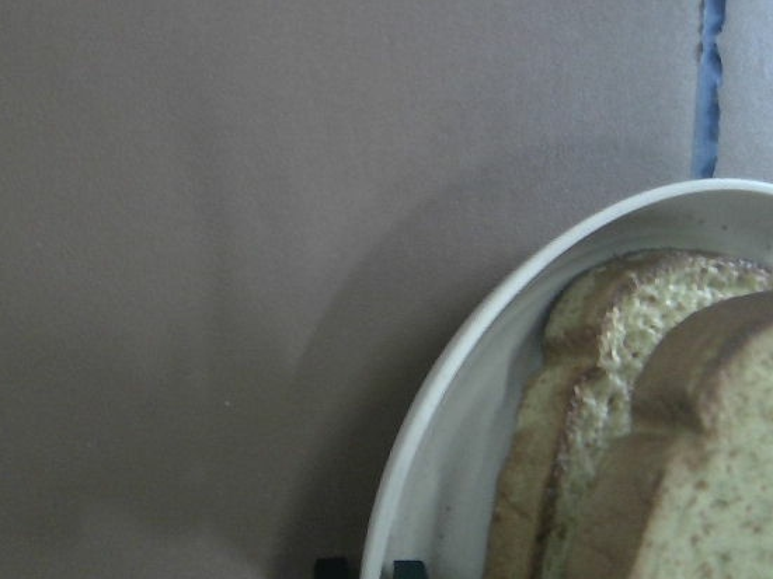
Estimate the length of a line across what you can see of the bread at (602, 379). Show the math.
Actual span ≈ 8.7 cm
Opposite edges: (490, 534), (695, 252)
Span in pixels = √((695 - 490)² + (534 - 252)²) = 349 px
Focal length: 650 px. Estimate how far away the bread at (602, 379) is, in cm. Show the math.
Depth = focal length × actual span / span in pixels = 650 × 8.7 / 349 = 16.2 cm
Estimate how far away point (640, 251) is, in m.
0.166
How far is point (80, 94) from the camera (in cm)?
13.9
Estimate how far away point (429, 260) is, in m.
0.167
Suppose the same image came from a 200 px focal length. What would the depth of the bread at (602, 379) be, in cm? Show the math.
Depth = focal length × actual span / span in pixels = 200 × 8.7 / 349 = 5.0 cm
